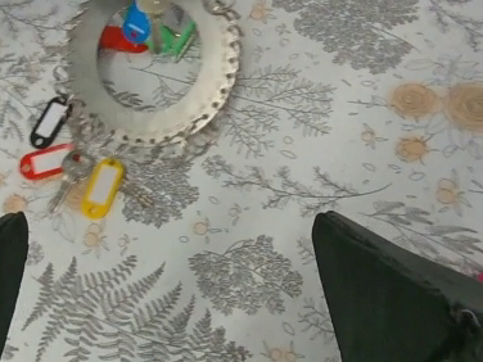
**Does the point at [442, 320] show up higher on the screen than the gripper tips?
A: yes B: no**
B: no

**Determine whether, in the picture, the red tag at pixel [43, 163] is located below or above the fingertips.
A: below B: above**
B: above

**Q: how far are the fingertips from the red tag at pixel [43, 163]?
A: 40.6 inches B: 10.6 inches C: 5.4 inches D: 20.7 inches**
B: 10.6 inches

